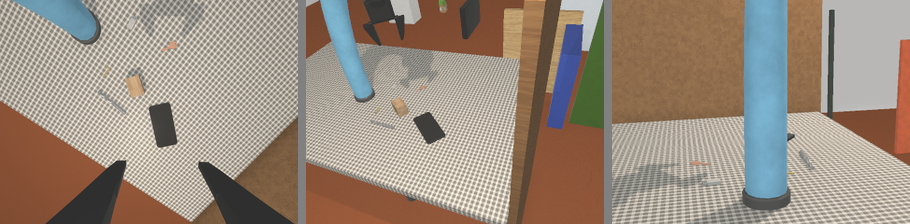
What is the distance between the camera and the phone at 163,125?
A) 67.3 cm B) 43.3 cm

B

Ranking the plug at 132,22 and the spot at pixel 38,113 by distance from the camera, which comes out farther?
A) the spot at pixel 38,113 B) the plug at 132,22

A

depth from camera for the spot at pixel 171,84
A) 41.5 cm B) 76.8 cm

A

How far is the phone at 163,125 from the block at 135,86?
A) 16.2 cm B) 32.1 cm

A

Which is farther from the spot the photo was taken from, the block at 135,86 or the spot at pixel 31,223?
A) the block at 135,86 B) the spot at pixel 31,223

B

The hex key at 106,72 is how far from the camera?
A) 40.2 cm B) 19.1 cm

A

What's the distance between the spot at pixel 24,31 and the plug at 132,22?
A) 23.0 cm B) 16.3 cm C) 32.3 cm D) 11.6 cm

C

